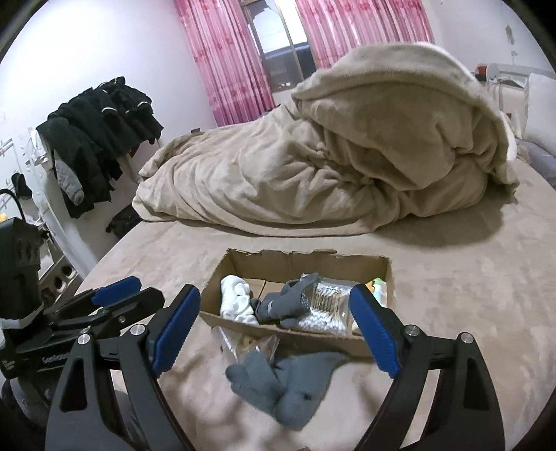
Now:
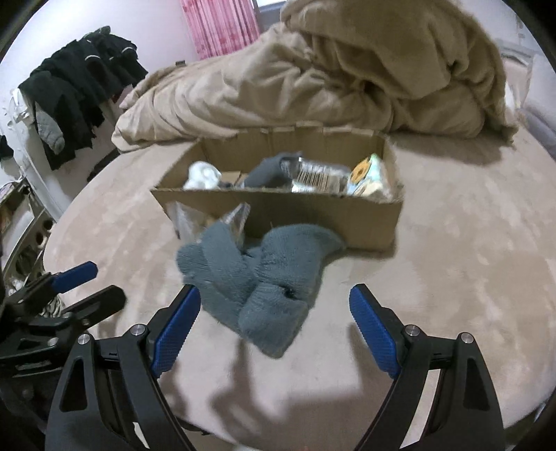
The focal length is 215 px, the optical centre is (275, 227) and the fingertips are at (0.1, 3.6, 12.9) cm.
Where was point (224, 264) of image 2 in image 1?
[262, 380]
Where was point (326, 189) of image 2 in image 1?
[337, 312]
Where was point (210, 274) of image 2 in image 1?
[252, 385]
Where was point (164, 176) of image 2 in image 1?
[202, 292]
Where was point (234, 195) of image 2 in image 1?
[267, 330]
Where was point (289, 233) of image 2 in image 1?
[307, 361]
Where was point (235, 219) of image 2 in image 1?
[268, 345]
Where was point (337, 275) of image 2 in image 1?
[342, 380]
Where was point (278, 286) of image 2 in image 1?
[300, 394]
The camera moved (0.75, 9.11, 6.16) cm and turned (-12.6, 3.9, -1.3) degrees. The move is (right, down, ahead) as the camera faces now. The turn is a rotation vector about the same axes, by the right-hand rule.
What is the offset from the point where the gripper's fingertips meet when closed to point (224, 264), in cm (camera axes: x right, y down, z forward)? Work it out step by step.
In image 1: (262, 380)
Lens distortion: too large to triangulate
Depth ≈ 15.4 cm
Right of the camera ≈ -3.8 cm
Down from the camera ≈ 2.7 cm
Offset = (right, down, depth) - fingertips = (-3.8, 2.7, 15.4) - (0.1, 3.6, 12.9) = (-3.9, -0.9, 2.5) cm
Is that point where the fingertips would close? no
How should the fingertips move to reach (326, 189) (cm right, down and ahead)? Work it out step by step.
In image 1: (337, 312)
Lens distortion: too large to triangulate
Depth ≈ 21.4 cm
Right of the camera ≈ 5.3 cm
Down from the camera ≈ -3.9 cm
Offset = (right, down, depth) - fingertips = (5.3, -3.9, 21.4) - (0.1, 3.6, 12.9) = (5.2, -7.5, 8.5) cm
Is that point where the fingertips would close? no
